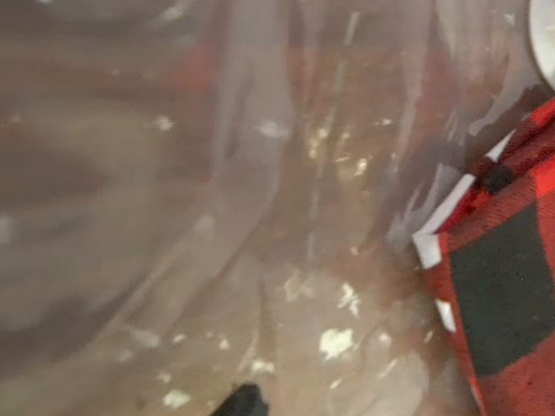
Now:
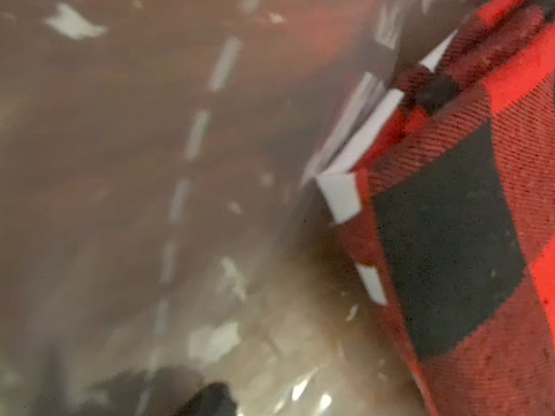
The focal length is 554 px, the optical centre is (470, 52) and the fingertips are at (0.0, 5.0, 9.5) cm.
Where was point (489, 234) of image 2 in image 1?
[533, 287]
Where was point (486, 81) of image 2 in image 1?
[534, 170]
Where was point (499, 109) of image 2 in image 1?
[544, 192]
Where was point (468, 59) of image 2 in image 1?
[522, 152]
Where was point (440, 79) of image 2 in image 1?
[500, 168]
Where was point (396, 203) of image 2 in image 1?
[465, 258]
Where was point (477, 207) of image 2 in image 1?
[525, 266]
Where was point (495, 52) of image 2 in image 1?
[542, 148]
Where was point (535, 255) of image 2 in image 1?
out of view
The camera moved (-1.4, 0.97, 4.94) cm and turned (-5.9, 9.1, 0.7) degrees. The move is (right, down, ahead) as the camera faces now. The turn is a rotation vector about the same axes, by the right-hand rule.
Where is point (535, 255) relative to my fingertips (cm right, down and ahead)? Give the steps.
Same point in image 1: out of view, so can't triangulate
Depth by eye ≈ 14.8 cm
Right of the camera ≈ 1.7 cm
Down from the camera ≈ 5.1 cm
From the fingertips = (right, down, depth) − fingertips = (1.7, 5.1, 14.8) − (0.0, 5.0, 9.5) = (1.7, 0.1, 5.3) cm
If I closed now, would that point be between the fingertips? no
